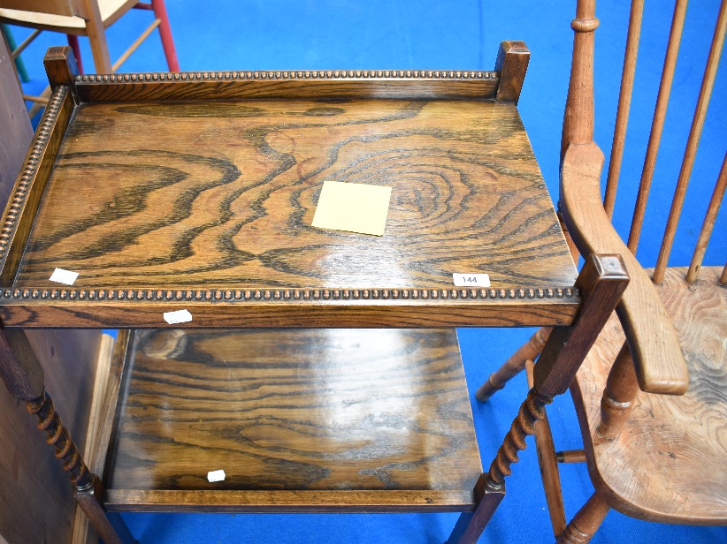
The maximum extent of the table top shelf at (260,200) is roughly 0.54 m.
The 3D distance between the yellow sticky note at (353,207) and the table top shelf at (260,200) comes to 0.09 m.
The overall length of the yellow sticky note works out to 0.07 m.
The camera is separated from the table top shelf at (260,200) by 0.94 m.
